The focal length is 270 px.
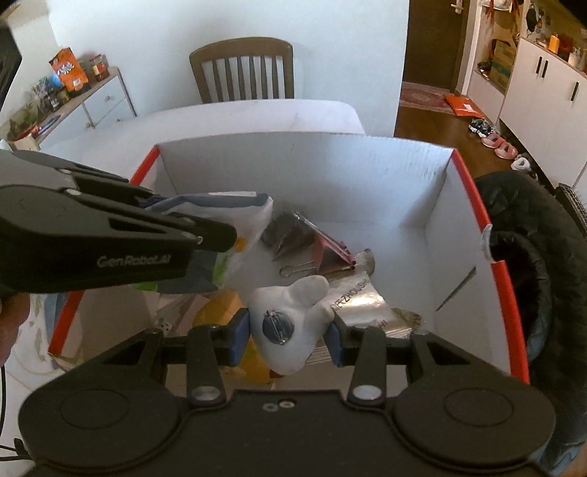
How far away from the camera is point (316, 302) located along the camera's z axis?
5.14 inches

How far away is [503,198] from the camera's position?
1.108 ft

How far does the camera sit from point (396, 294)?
0.24 metres

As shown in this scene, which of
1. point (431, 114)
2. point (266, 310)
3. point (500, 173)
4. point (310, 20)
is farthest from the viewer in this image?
point (431, 114)

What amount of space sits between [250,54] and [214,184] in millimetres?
935

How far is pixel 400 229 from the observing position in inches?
11.08

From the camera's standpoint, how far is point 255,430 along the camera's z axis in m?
0.05

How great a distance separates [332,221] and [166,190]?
0.18 metres

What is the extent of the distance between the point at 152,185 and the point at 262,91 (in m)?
1.03

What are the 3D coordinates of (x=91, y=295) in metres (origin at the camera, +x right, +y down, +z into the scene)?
(-0.140, 0.033, 0.157)

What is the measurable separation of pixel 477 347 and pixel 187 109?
2.040 feet

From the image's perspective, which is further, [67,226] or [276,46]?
[276,46]

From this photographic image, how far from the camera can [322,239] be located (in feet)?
0.77

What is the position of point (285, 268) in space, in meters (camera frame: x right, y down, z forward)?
(-0.002, 0.017, 0.264)

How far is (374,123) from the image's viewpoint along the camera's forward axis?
3.804 ft

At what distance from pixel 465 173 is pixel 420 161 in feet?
0.15

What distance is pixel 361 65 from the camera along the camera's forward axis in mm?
927

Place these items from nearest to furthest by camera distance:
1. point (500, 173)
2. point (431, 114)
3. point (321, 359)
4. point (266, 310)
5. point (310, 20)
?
point (266, 310) → point (321, 359) → point (500, 173) → point (310, 20) → point (431, 114)

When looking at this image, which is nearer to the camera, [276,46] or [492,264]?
[492,264]

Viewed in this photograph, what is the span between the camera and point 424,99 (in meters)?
2.05

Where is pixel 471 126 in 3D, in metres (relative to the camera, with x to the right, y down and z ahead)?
(1.521, -1.023, 1.715)

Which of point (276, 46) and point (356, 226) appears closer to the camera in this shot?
point (356, 226)

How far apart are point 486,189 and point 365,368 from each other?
46.0 cm
